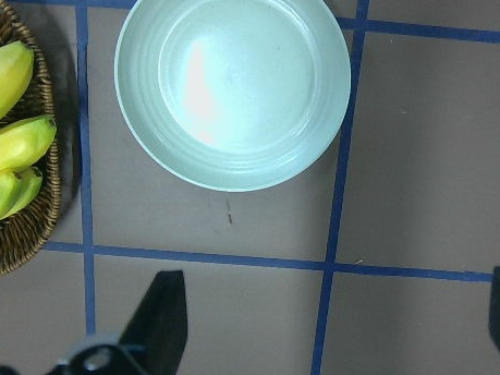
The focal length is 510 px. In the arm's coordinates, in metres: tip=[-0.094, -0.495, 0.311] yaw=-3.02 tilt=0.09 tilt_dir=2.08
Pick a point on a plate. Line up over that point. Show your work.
Plate: at (232, 61)
Where the gripper would land: (309, 101)
Error right in the image ≈ -0.067 m
Error up in the image ≈ 0.035 m
Image right, in the arm's axes = (cos(yaw), sin(yaw)) = (cos(-3.02), sin(-3.02)) = (-0.993, -0.121)
Image up, in the arm's axes = (-sin(yaw), cos(yaw)) = (0.121, -0.993)
Move = error right × image right + error up × image up = -0.067 × (-0.993, -0.121) + 0.035 × (0.121, -0.993) = (0.071, -0.027) m
Target = tip + move = (-0.094, -0.495) + (0.071, -0.027) = (-0.023, -0.522) m
Distance to move = √(0.071² + (-0.027)²) = 0.076 m
Already lined up (within 0.02 m)? 0.076 ≥ 0.02, so no
